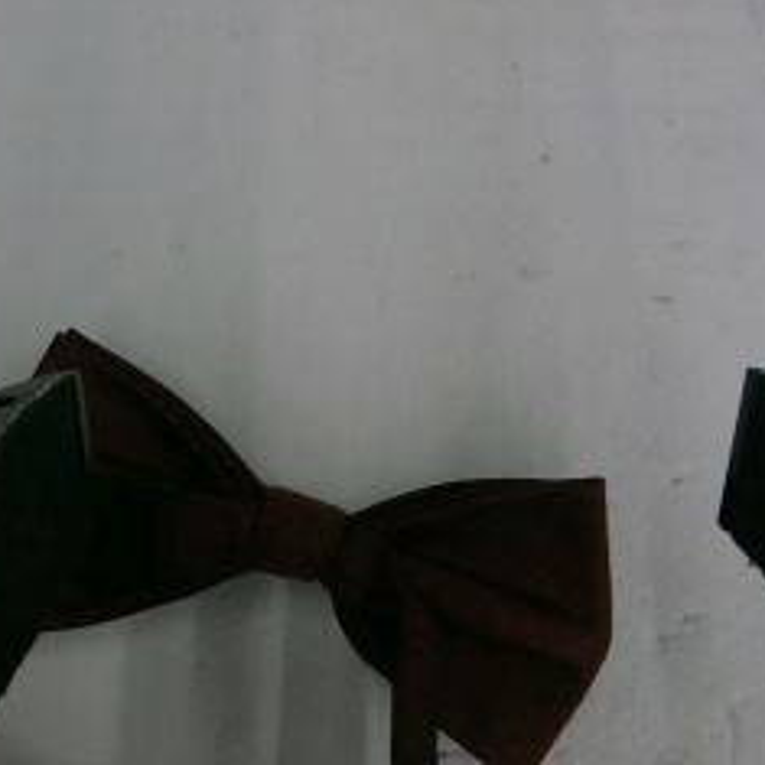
the knot near x=301, y=525 width estimate (millimeters) = 16
camera range to the dark red fabric strap near x=463, y=571 (millimeters) = 130
camera range to the knot near x=301, y=525 (millimeters) = 132
